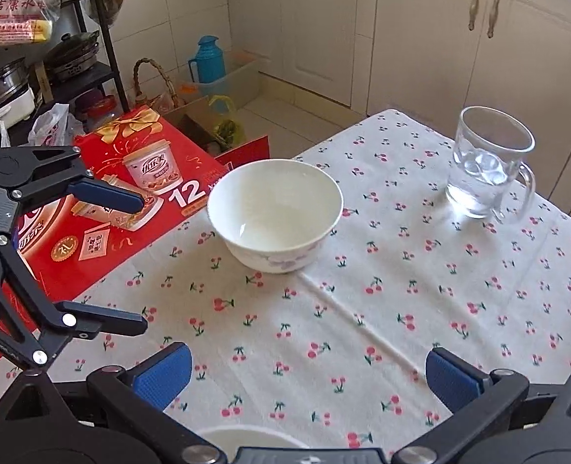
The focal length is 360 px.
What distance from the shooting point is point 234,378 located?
0.254 metres

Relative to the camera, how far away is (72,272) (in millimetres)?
361

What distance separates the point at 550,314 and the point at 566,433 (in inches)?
11.74

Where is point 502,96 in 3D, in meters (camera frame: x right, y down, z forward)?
(0.625, -0.417, 0.896)

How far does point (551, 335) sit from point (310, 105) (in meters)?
1.460

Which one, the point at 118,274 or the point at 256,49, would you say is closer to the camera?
the point at 118,274

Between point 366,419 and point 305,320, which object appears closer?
point 366,419

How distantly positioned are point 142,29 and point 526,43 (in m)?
1.459

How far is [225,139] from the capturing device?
51.58 inches

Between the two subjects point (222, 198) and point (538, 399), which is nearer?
point (538, 399)

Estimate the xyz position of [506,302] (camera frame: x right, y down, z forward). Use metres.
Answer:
(0.197, 0.060, 0.283)

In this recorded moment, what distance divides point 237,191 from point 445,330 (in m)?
0.215

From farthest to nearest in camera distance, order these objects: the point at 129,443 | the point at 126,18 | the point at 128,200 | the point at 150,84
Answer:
the point at 150,84 → the point at 126,18 → the point at 128,200 → the point at 129,443

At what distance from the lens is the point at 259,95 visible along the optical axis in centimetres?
171.1

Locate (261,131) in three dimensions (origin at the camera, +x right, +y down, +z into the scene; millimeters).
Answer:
(-102, -418, 1496)

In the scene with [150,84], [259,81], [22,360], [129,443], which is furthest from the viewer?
[259,81]

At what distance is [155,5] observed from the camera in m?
1.324

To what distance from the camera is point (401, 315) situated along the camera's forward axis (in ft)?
0.927

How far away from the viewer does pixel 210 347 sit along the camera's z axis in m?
0.271

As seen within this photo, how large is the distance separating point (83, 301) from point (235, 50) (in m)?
1.721

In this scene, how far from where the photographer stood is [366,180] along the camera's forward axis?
394 mm

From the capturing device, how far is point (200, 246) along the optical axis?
339mm

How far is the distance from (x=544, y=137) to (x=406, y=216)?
2.759 feet
